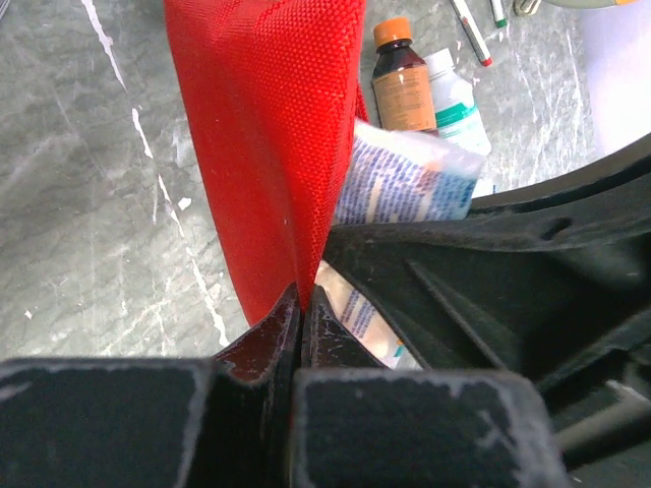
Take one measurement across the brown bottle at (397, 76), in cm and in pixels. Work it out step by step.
Real size ≈ 4.3 cm
Endpoints: (373, 81), (427, 72)
Apparent size = √((427 − 373)² + (81 − 72)²) = 55 px
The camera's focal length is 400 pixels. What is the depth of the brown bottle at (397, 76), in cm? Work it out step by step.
Distance = focal length × real size / apparent size = 400 × 4.3 / 55 = 31.3 cm
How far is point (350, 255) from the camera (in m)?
0.134
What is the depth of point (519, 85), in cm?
46.4
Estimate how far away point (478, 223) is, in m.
0.105
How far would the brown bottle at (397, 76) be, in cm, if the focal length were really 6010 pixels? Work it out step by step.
Distance = focal length × real size / apparent size = 6010 × 4.3 / 55 = 469.9 cm
